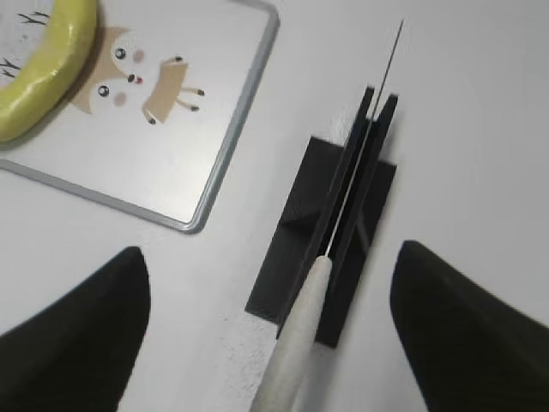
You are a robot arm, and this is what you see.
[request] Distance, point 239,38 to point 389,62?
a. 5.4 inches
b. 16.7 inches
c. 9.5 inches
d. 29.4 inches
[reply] a
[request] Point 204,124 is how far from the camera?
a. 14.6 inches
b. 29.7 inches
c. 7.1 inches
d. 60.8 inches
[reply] a
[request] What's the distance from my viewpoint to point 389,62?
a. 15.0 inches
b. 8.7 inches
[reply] a
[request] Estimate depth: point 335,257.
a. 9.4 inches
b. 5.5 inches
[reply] a
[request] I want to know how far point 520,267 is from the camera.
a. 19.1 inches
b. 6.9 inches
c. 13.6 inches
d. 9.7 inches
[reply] c
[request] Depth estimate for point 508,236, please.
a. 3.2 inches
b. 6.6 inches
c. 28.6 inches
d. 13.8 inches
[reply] d
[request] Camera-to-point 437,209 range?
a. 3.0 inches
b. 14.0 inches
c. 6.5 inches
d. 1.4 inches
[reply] b
